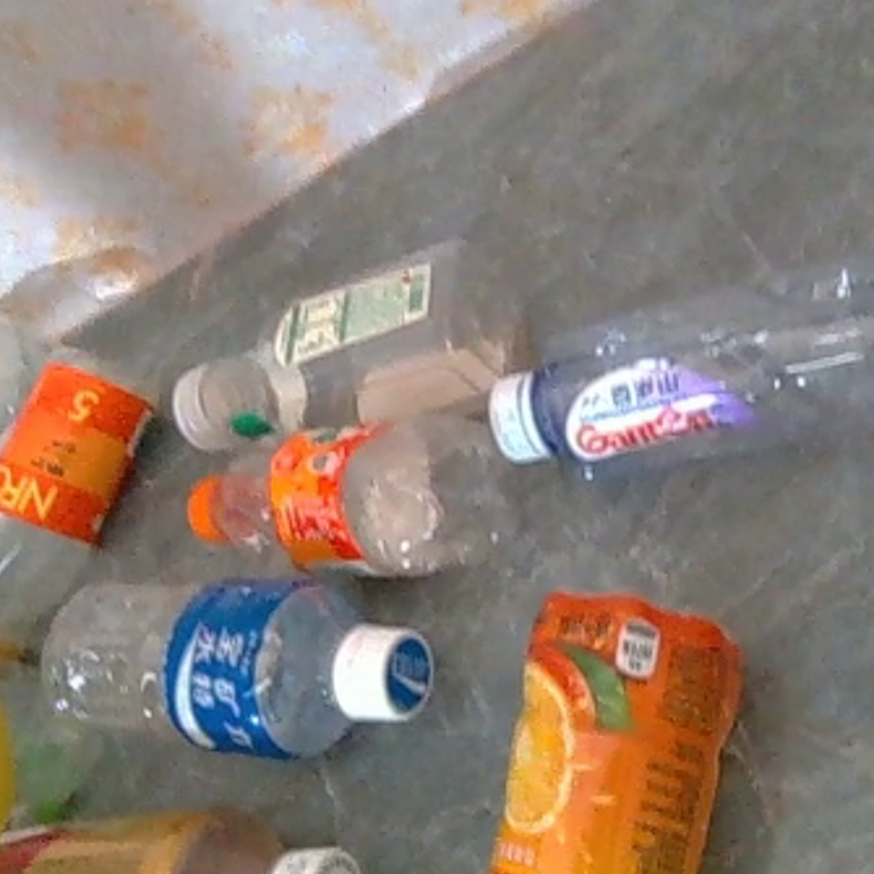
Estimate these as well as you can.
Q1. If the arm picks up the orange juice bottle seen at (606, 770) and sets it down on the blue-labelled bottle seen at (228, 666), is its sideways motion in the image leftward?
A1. Yes.

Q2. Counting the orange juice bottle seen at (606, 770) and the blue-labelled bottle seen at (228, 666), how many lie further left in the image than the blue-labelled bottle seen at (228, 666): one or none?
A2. None.

